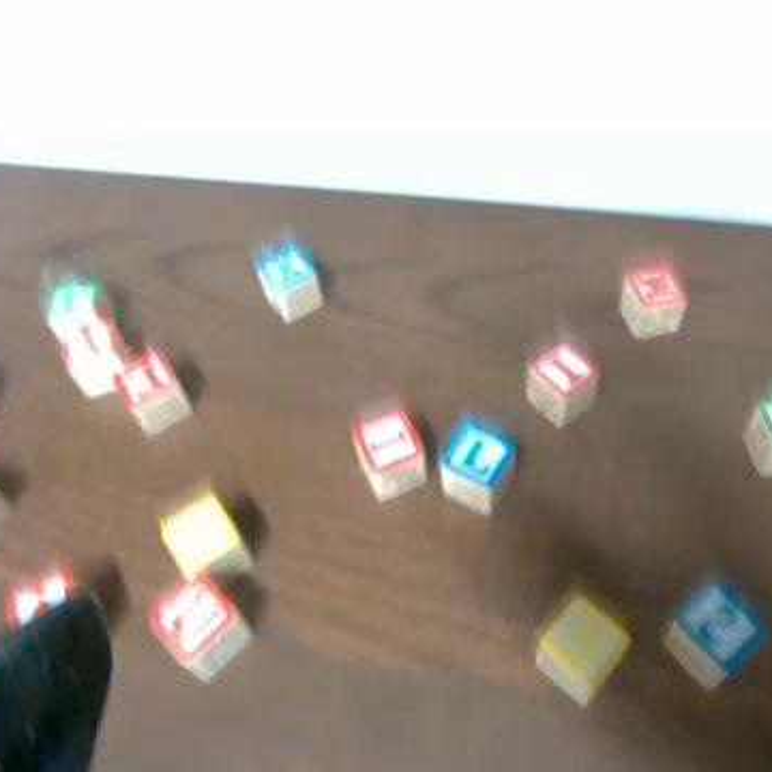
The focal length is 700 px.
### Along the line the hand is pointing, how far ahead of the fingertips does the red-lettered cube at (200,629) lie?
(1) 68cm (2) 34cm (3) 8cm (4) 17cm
(4)

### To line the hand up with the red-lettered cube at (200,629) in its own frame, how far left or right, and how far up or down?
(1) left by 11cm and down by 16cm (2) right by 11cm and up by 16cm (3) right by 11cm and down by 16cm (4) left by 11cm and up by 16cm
(1)

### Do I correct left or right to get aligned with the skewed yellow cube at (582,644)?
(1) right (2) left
(1)

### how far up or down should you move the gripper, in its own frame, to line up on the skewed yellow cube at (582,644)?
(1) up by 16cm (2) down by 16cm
(2)

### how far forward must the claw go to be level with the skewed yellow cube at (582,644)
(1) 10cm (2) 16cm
(2)

